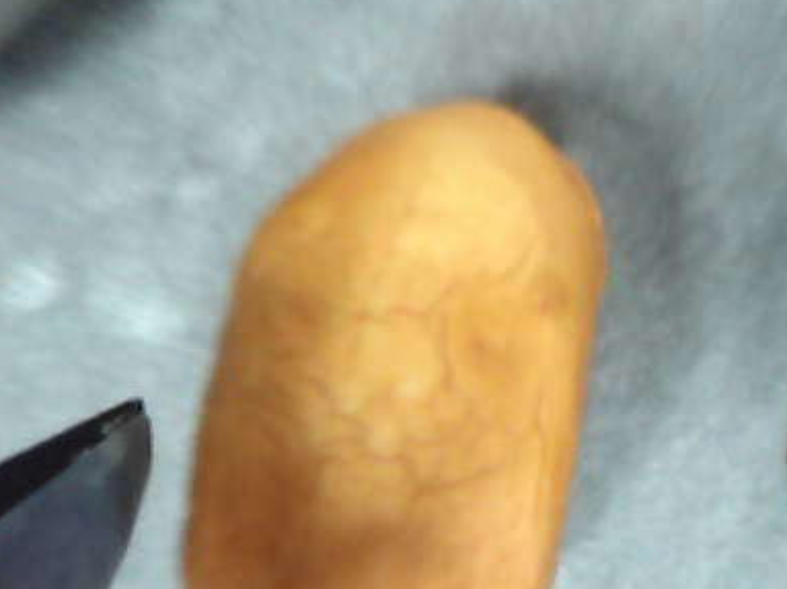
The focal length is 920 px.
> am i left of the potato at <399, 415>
nope
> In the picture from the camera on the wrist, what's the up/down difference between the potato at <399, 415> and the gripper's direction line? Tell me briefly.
0.5 inches up in the tool frame.
